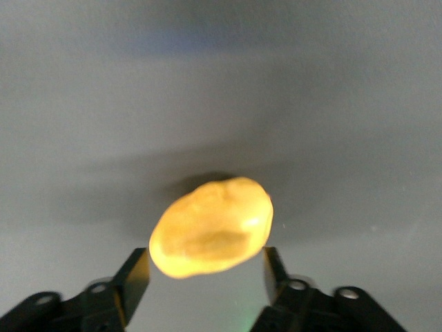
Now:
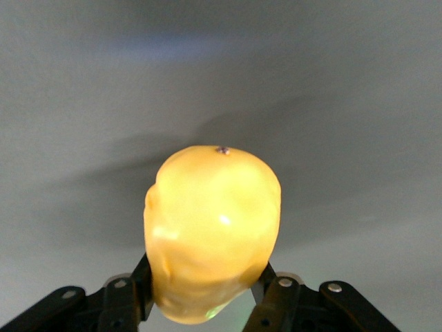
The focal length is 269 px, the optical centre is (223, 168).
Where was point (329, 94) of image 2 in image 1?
[360, 124]
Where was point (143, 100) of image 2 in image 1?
[216, 118]
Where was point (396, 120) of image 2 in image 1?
[411, 148]
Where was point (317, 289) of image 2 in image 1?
[330, 294]
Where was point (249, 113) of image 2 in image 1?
[295, 134]
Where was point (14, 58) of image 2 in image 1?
[131, 82]
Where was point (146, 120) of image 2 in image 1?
[215, 134]
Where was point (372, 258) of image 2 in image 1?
[380, 267]
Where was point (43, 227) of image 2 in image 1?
[111, 214]
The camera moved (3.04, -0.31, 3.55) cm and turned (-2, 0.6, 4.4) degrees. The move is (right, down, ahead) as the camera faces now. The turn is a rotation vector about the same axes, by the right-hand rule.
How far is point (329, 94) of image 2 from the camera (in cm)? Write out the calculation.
In image 1: (360, 124)
Lens distortion: small
With the camera's turn undone = (360, 124) rotated by (2, -0.6, -4.4) degrees = (353, 104)
Disparity in x = 353 − 329 = 24 px
Pixels from centre = 353 − 223 = 130 px
Depth = (focal length × move right − pixels from centre × move ahead) / disparity = (269 × 3.04 − 130 × 3.55) / 24 = (817.76 − 461.5) / 24 = 356.26 / 24 = 14.8 cm
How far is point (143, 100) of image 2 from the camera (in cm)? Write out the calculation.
In image 1: (216, 118)
Lens distortion: small
With the camera's turn undone = (216, 118) rotated by (2, -0.6, -4.4) degrees = (209, 109)
Disparity in x = 209 − 143 = 66 px
Pixels from centre = 209 − 223 = -14 px
Depth = (focal length × move right − pixels from centre × move ahead) / disparity = (269 × 3.04 − (-14) × 3.55) / 66 = (817.76 − (-49.7)) / 66 = 867.46 / 66 = 13.1 cm
